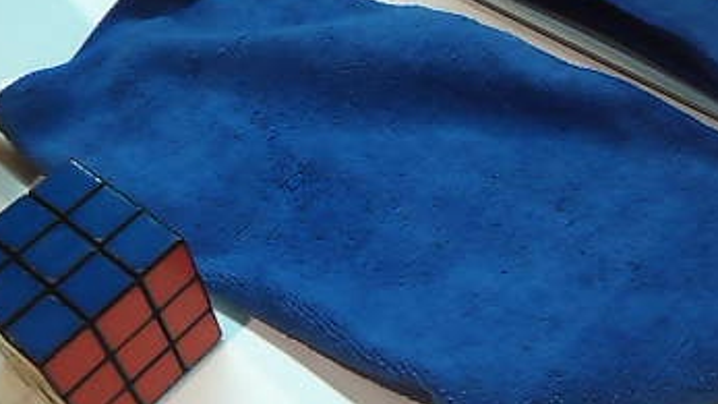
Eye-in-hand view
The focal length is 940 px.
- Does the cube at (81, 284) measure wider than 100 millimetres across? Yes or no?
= no
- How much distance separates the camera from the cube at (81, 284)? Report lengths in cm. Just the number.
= 27.8
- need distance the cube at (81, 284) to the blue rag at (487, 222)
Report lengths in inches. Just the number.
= 5.7
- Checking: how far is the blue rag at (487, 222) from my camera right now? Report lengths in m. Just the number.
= 0.336
